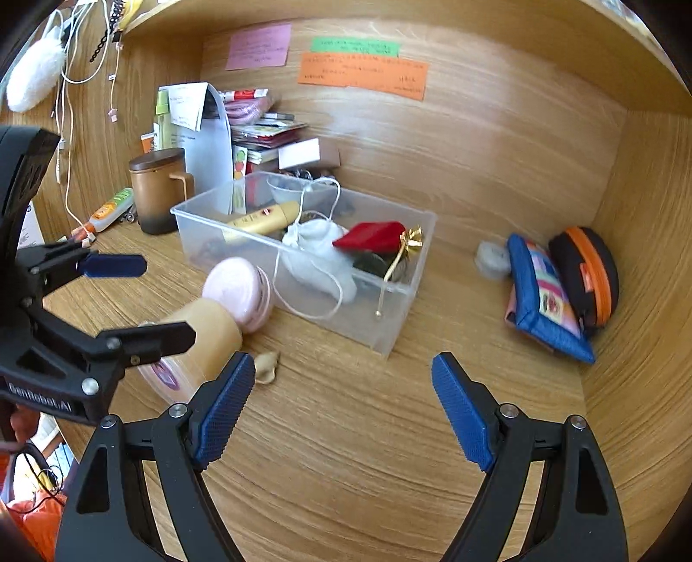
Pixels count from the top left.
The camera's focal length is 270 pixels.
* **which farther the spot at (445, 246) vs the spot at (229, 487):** spot at (445, 246)
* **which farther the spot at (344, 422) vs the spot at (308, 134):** spot at (308, 134)
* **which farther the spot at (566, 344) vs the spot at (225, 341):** spot at (566, 344)
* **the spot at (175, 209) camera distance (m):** 0.239
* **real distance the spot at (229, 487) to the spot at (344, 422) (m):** 0.096
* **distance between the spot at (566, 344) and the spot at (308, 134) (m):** 0.482
